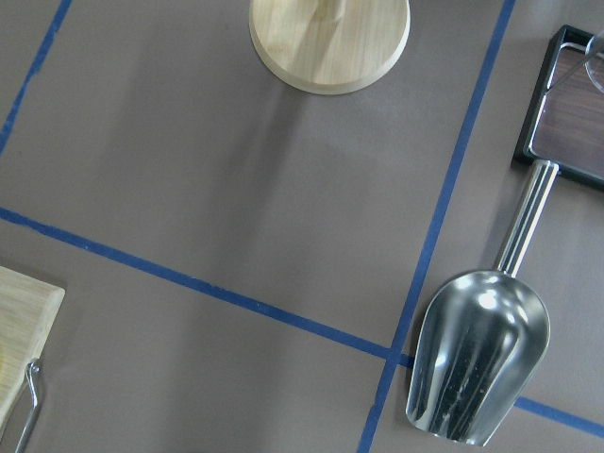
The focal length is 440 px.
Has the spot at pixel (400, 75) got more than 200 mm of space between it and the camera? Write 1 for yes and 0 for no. 1
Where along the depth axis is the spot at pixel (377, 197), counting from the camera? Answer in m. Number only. 0.396
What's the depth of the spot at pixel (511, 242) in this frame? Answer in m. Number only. 0.345
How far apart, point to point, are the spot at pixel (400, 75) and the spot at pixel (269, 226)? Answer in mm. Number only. 189
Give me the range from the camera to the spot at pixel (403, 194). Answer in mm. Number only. 396
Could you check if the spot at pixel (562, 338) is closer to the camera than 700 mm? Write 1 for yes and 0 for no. 1
